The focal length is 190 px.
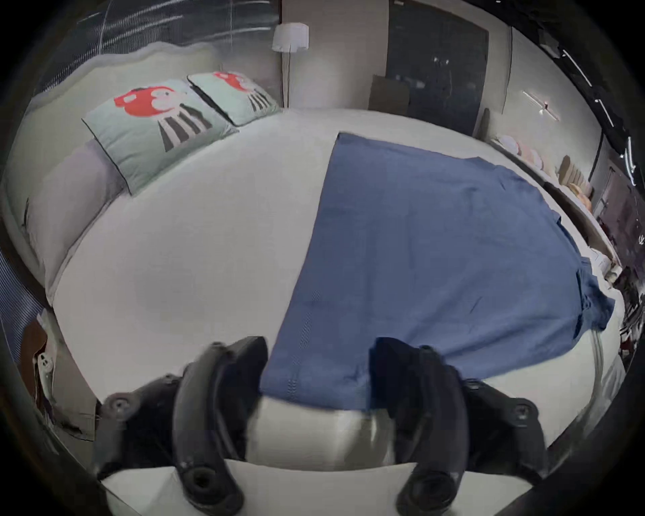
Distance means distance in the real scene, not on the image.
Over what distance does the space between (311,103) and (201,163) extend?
8.217 ft

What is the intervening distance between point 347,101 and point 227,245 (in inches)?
107.93

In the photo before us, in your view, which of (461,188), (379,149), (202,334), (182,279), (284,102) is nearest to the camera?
(202,334)

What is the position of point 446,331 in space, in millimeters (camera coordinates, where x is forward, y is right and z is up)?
(139, 110, -65)

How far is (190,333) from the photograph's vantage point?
0.410 feet

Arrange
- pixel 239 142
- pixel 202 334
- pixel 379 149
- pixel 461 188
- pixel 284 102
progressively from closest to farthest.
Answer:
pixel 202 334 < pixel 461 188 < pixel 379 149 < pixel 239 142 < pixel 284 102

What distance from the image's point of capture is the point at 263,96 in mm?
717

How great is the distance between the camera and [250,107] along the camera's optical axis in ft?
2.093

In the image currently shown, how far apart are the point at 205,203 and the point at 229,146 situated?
0.289 meters

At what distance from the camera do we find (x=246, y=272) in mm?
162

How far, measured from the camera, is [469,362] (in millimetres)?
120

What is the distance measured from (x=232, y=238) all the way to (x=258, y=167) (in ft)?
0.567

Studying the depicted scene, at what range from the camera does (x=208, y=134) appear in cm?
40.7

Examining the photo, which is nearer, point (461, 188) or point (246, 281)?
point (246, 281)

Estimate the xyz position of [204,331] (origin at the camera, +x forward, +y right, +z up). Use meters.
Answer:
(0.128, -0.096, -0.060)

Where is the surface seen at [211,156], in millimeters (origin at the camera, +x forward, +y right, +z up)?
(364, -267, 242)

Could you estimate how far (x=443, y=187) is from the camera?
0.262 metres

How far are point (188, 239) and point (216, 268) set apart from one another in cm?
7.0

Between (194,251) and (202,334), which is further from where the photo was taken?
(194,251)

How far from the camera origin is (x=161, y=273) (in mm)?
160

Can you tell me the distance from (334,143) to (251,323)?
1.303 feet

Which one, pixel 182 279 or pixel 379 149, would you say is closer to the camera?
pixel 182 279

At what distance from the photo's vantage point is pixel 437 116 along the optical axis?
1.658 metres
